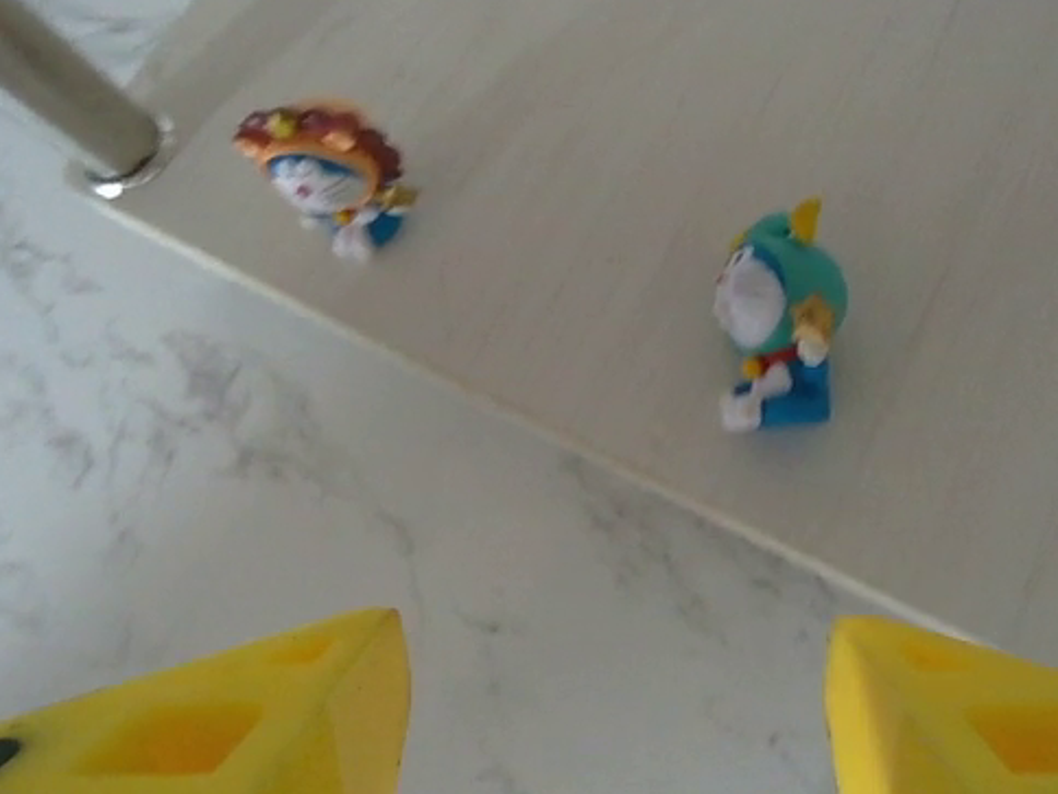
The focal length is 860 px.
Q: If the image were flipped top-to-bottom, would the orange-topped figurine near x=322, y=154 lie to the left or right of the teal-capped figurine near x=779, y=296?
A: Left.
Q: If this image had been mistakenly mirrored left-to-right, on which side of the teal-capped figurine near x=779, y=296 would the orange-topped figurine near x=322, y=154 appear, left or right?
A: Right.
